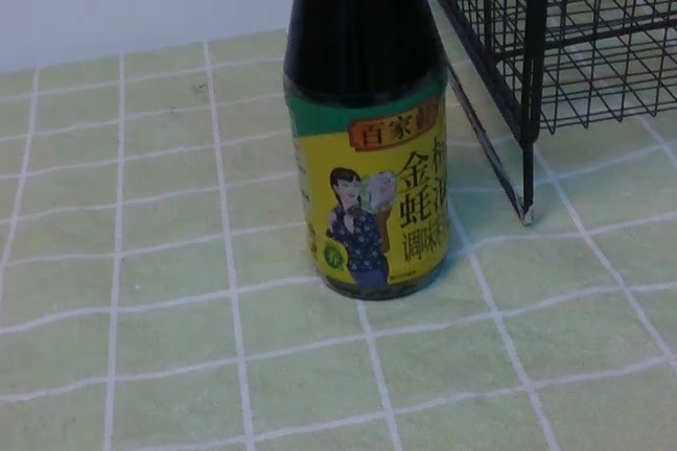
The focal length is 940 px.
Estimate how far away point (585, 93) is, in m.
0.463
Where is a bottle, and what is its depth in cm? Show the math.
Location: (367, 70)
Endpoints: (292, 124), (446, 122)
Size in the image = sqrt((446 - 292)^2 + (124 - 122)^2) = 154 px
Real size ≈ 5.3 cm
Depth = focal length * real size / size in the image = 940 * 5.3 / 154 = 32.4 cm
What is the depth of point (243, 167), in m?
0.445
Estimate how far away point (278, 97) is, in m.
0.492
